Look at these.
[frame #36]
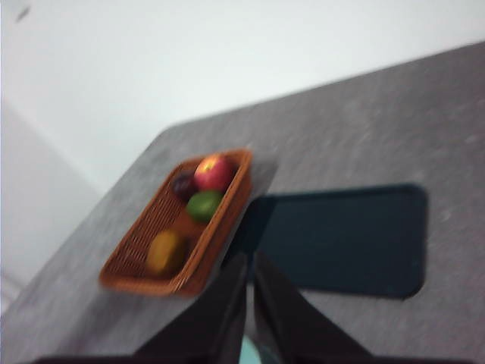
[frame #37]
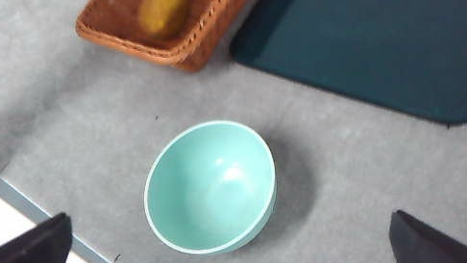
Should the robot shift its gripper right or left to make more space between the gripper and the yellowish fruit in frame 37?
right
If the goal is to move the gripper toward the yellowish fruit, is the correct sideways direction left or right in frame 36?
left
